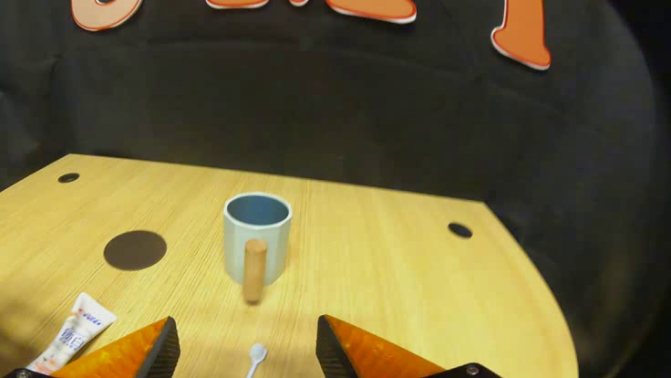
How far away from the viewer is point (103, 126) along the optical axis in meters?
0.51

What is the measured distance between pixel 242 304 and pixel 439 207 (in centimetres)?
45.3

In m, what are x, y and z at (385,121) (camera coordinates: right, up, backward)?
(0.100, 0.140, -0.536)

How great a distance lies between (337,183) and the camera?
61.8 cm

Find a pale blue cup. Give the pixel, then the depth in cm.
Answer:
[256,234], 27.6 cm

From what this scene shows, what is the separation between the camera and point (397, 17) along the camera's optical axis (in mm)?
407

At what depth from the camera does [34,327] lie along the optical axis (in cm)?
14.1

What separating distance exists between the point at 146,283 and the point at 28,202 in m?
0.38

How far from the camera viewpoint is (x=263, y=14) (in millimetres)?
407

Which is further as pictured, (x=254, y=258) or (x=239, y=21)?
(x=239, y=21)

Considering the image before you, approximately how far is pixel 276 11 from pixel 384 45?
19.2 cm

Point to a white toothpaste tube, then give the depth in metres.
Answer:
[72,332], 0.145 metres

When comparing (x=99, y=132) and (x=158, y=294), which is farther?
(x=99, y=132)

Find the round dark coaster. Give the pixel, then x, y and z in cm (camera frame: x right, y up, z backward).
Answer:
(135, 249), at (-25.7, -9.3, -30.9)

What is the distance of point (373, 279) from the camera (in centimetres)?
35.8

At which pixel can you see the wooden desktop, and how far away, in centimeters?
[387,272], 37.7 centimeters

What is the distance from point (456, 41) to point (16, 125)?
977 millimetres

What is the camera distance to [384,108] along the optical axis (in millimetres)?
518

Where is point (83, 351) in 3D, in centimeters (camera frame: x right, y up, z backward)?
(-21.6, -17.8, -15.1)

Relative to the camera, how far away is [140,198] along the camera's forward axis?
16.84 inches

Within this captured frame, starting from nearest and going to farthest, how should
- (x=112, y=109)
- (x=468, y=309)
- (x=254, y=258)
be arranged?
(x=254, y=258)
(x=468, y=309)
(x=112, y=109)
